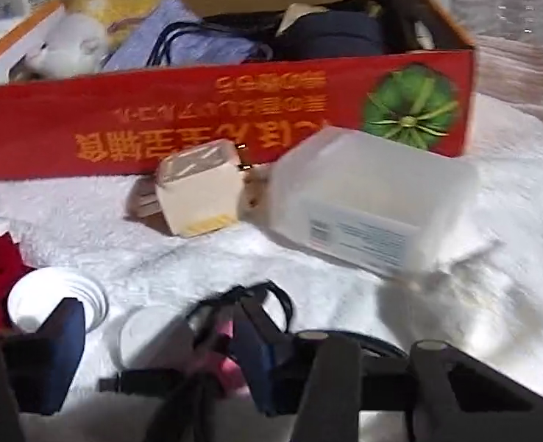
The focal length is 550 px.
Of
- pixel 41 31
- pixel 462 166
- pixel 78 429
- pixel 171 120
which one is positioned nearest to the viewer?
pixel 78 429

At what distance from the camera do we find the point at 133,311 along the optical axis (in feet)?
0.692

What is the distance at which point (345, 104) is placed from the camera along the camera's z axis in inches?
11.43

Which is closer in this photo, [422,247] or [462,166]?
[422,247]

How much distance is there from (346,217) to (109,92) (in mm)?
150

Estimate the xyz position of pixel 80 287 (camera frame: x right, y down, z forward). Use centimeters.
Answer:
(-7.6, 2.8, 21.1)

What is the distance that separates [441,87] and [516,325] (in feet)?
0.476

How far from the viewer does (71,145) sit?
310 mm

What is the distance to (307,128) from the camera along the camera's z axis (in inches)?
11.85

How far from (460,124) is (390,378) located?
0.781 feet

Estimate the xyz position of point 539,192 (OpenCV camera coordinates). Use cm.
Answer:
(14.6, -1.2, 27.0)

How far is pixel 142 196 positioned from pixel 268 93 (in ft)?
0.310

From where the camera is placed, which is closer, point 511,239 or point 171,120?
point 511,239

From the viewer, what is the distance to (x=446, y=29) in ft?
1.023

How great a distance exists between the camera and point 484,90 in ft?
1.241

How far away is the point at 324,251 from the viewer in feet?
0.781

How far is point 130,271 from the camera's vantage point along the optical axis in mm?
222
